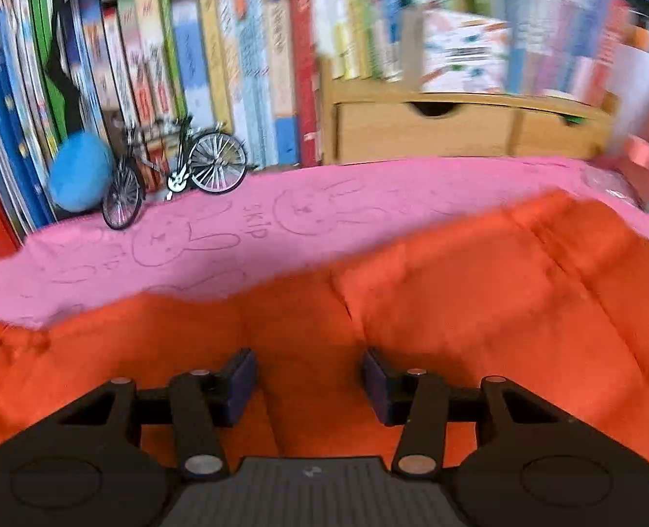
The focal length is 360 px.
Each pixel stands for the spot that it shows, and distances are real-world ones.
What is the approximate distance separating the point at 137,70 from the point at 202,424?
36.0 cm

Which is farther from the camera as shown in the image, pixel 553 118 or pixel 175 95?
pixel 553 118

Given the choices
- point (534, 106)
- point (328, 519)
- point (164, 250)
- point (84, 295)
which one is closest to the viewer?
point (328, 519)

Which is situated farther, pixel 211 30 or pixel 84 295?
pixel 211 30

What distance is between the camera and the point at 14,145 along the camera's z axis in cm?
25.6

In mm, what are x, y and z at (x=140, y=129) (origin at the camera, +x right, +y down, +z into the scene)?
(-192, -142, 329)

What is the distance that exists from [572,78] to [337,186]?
44.2 centimetres

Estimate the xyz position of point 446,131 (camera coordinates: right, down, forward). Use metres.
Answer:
(0.145, -0.157, 0.393)

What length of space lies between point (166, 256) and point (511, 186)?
1.175 ft

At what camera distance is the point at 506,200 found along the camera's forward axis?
1.121 ft

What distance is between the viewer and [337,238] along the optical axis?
29.2 cm

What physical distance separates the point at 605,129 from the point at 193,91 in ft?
1.98

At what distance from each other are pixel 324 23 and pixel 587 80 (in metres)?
0.43

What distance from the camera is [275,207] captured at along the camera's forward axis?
0.33m

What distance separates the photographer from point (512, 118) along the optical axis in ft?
1.31

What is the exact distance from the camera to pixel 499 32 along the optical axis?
0.33 m

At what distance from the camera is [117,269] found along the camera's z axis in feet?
0.88

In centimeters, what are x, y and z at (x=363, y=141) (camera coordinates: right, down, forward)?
(4.3, -13.2, 37.9)

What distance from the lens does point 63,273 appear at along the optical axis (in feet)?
0.86

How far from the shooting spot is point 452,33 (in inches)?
12.61

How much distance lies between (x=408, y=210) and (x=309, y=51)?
0.600ft

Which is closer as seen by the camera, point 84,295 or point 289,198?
point 84,295

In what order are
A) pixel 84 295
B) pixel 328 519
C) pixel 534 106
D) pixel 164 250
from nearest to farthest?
pixel 328 519 → pixel 84 295 → pixel 164 250 → pixel 534 106
